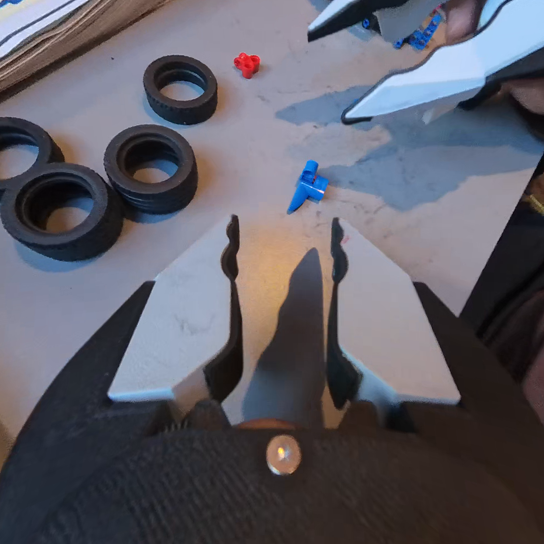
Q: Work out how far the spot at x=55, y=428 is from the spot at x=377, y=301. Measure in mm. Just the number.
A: 78
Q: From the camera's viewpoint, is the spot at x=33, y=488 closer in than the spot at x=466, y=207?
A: yes
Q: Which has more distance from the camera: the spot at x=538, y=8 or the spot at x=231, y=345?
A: spot at x=538, y=8
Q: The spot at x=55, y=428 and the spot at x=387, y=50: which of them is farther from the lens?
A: spot at x=387, y=50
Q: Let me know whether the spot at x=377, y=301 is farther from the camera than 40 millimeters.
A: yes
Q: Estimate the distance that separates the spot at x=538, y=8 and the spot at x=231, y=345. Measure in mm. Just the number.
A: 189
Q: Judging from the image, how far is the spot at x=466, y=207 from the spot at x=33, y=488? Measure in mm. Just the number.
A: 240
